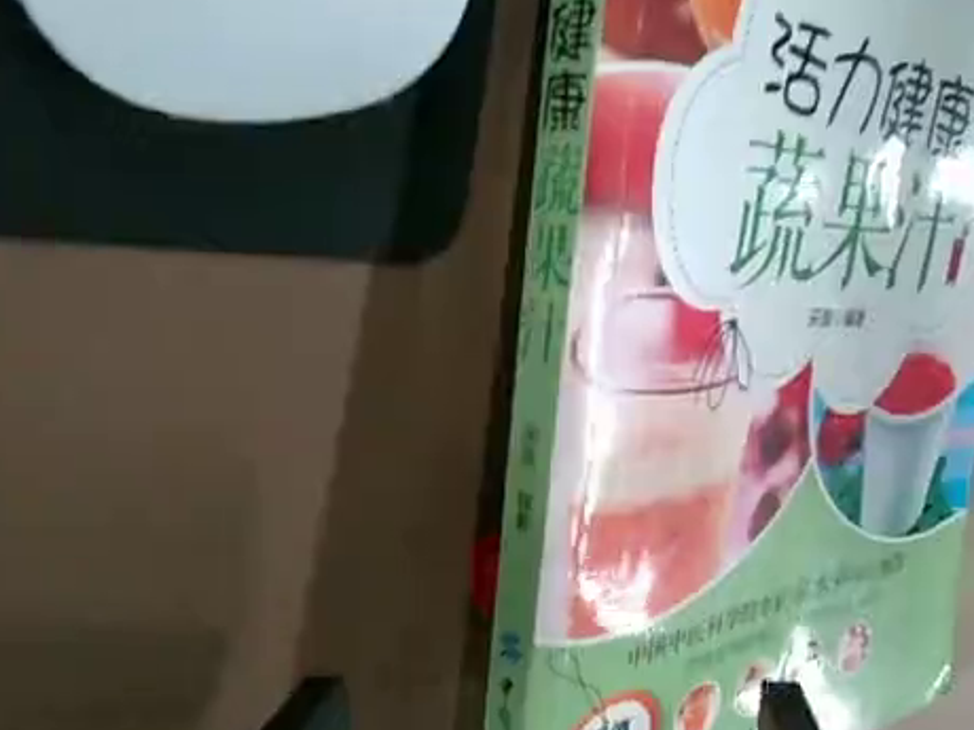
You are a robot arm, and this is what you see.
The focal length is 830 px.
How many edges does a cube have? A cube has twelve edges.
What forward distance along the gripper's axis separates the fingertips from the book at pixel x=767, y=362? 3.5 cm
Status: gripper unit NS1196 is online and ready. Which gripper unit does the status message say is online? The gripper unit that is online is NS1196.
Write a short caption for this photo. Glossy paperback lying on a brown surface
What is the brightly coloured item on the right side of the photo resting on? It is resting on a brown surface.
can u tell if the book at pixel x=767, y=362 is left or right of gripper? right
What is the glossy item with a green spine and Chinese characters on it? It is a paperback book.
